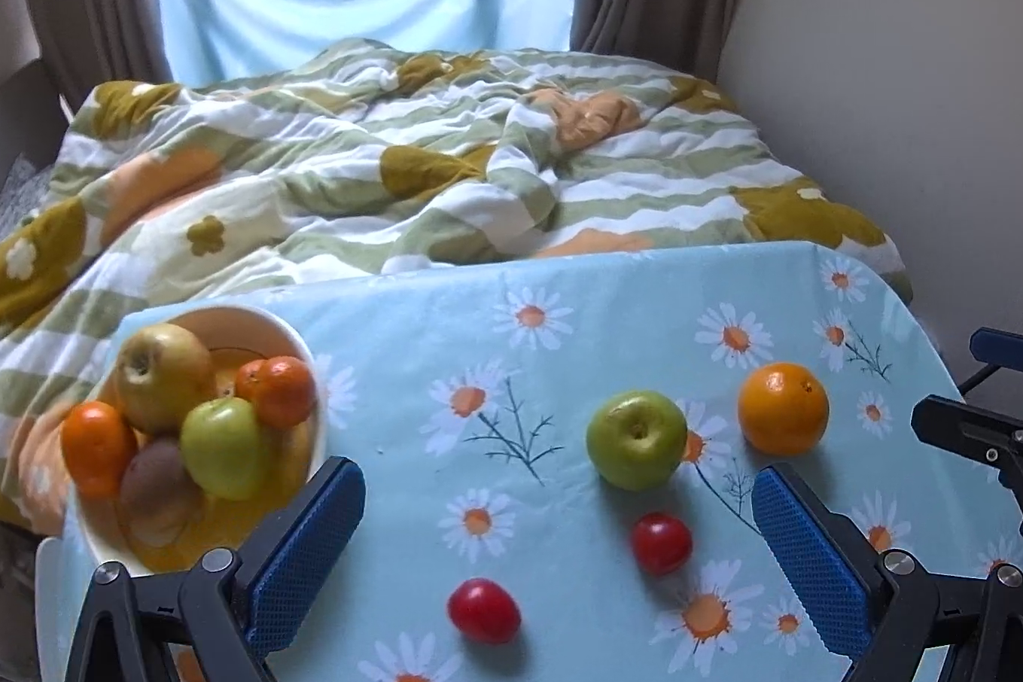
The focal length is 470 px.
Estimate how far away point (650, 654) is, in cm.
18.8
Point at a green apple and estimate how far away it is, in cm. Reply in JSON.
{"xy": [637, 434], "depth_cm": 22.2}
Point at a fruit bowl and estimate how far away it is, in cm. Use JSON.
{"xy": [239, 333], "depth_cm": 25.3}
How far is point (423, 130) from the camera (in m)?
0.794
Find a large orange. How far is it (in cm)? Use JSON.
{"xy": [783, 400], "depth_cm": 23.7}
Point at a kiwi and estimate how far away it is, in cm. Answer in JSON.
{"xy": [177, 499], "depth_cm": 17.2}
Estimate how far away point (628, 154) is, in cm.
80.4
